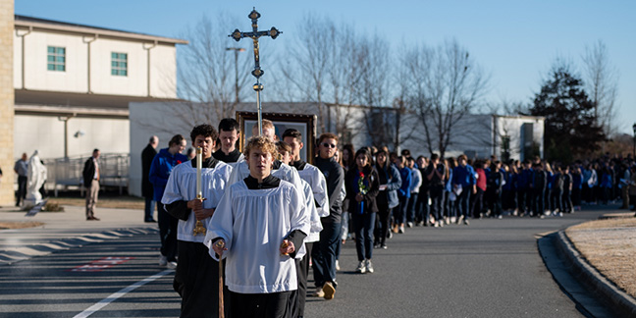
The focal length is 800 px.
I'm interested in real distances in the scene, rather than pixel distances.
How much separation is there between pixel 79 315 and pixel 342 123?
1087 inches

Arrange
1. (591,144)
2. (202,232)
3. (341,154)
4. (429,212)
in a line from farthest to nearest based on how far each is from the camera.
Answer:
(591,144) > (429,212) > (341,154) > (202,232)

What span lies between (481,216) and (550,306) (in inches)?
691

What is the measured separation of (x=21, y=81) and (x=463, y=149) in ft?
85.5

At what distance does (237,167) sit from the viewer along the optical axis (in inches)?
260

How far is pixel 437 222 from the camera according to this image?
21.7 meters

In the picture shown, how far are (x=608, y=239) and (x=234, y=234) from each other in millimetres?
11048

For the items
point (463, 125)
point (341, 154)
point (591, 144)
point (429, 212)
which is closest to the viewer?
point (341, 154)

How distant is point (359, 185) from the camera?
1180 cm

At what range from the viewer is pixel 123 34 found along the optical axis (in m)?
45.3

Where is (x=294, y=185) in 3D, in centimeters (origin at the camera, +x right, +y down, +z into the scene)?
(-16, 19, 566)

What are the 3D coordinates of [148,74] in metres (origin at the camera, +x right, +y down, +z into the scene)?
(-9.91, -4.97, 46.59)

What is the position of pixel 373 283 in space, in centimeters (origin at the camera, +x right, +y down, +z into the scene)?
(74, 166, 1064)

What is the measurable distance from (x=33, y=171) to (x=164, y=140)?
17.4 meters

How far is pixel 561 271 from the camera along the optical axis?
39.6ft

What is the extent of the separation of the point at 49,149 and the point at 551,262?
3388 centimetres

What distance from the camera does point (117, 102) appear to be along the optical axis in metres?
46.0

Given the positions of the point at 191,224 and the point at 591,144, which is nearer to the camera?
the point at 191,224

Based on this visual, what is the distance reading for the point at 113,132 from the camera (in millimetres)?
44375

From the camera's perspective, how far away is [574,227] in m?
18.7

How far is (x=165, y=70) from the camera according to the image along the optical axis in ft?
153

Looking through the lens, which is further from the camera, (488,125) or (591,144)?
(591,144)
